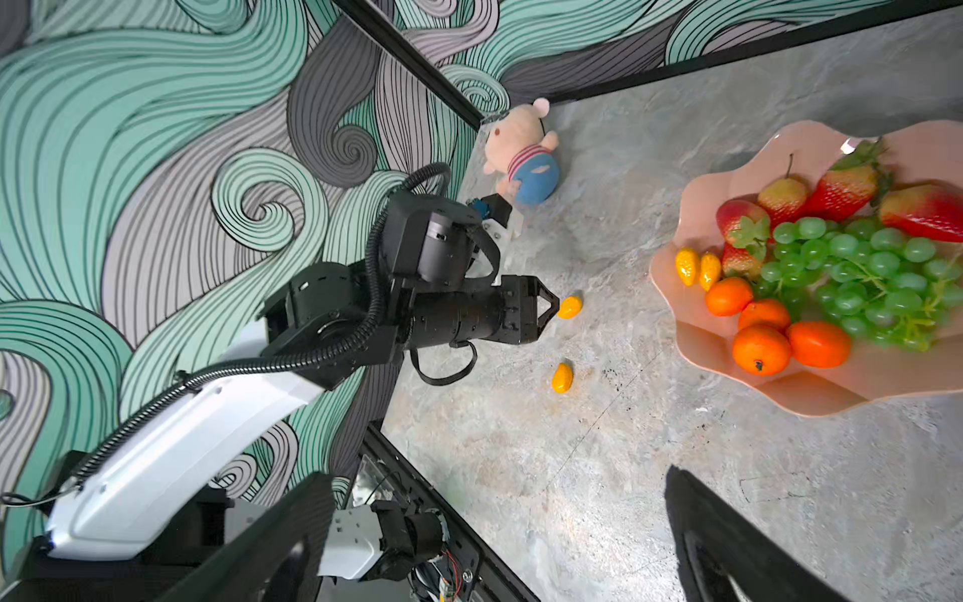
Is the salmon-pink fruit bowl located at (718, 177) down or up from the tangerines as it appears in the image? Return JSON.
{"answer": "up"}
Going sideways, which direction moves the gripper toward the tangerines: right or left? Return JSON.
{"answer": "right"}
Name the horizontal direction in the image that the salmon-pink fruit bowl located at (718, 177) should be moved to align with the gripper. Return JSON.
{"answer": "left"}
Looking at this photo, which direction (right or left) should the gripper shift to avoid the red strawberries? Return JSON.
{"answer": "left"}
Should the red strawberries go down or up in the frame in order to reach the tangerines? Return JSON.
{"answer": "down"}
